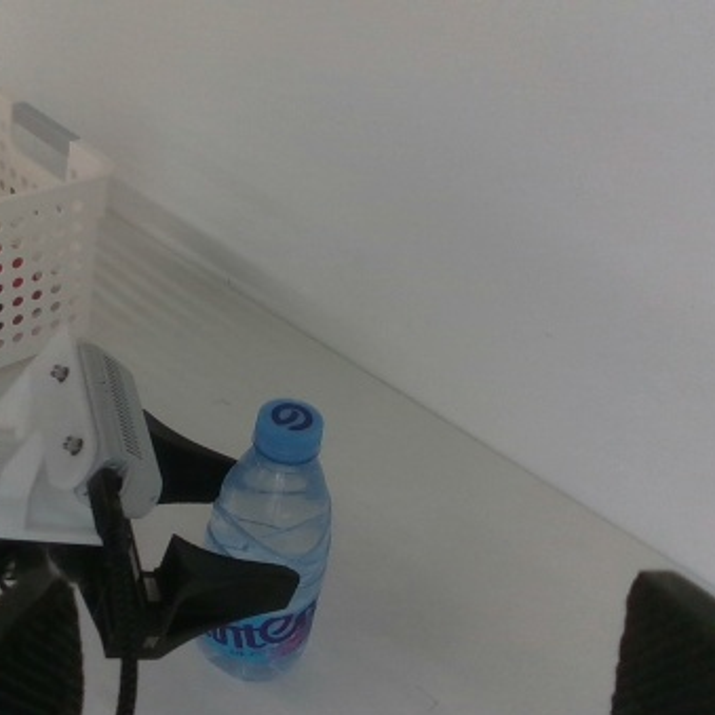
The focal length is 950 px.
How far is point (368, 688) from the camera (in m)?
0.534
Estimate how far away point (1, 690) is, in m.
0.091
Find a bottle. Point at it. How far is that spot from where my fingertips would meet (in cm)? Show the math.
Where the fingertips would meet: pixel (358, 633), depth ≈ 11.9 cm
Bottle: pixel (271, 509), depth ≈ 43.7 cm
Ahead = object depth - fingertip depth = 43.7 - 11.9 = 31.8 cm
Right of the fingertips ≈ -2.2 cm
Down from the fingertips ≈ 2.8 cm
Distance = √(ahead² + right² + down²) = √(31.8² + (-2.2)² + 2.8²) = 32.0 cm
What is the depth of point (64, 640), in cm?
10.9
